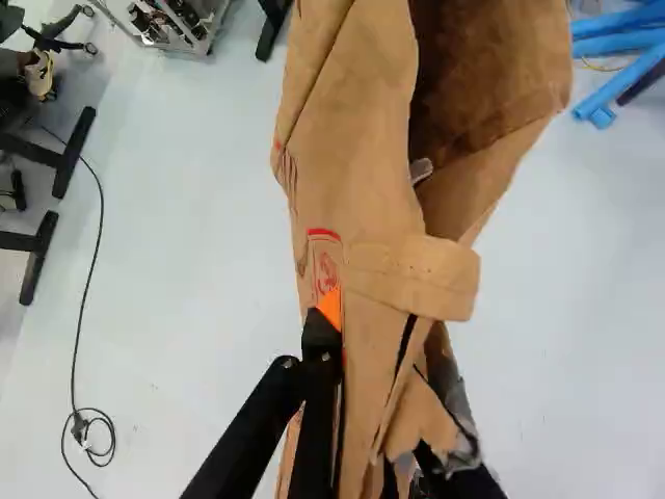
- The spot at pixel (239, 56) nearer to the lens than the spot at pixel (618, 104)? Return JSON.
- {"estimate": false}
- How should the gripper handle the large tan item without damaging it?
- Grip it gently at a folded or doubled part and lift slowly, so that it doesn't tear or slip.
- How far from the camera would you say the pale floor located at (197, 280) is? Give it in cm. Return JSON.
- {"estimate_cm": 118.5}
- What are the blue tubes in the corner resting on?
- The blue tubes are resting on the pale floor.
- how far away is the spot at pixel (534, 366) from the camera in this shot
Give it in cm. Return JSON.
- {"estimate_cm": 85.6}
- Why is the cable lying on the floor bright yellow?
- The cable lying on the floor is actually black, not bright yellow.
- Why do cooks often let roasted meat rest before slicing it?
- Resting helps the meat hold on to its juices, so less runs out when it is cut.
